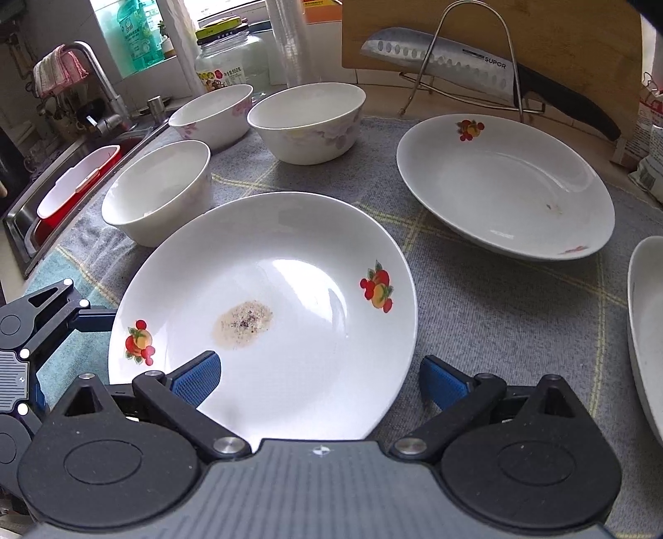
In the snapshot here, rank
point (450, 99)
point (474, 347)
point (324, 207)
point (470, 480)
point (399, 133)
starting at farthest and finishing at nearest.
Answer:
1. point (450, 99)
2. point (399, 133)
3. point (324, 207)
4. point (474, 347)
5. point (470, 480)

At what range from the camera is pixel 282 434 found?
131 millimetres

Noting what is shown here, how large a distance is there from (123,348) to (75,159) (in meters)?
0.94

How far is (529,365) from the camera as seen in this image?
138 mm

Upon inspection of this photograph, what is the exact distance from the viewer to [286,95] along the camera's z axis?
0.915ft

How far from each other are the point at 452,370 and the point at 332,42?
0.46 meters

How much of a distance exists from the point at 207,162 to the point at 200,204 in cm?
3.3

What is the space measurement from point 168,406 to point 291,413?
0.08 metres

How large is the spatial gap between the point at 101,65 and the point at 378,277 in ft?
3.15

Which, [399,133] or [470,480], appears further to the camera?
[399,133]

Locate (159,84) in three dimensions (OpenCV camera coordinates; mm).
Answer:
(-387, -470, 546)

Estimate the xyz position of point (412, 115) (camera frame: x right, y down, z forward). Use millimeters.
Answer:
(105, -191, 306)

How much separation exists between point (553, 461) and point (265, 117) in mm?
318

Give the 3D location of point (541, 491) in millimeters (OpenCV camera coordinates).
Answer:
(40, 38, 34)

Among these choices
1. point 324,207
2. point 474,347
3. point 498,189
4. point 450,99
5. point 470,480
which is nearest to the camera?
point 470,480

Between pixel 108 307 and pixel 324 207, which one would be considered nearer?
pixel 324 207

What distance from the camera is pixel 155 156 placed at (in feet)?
0.82

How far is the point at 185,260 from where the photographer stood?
19.8 centimetres

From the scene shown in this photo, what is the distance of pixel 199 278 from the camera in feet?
0.65

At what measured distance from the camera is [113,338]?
0.15 metres

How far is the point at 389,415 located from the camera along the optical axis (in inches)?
5.42

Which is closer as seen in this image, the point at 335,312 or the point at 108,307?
the point at 335,312

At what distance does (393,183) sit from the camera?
9.34 inches
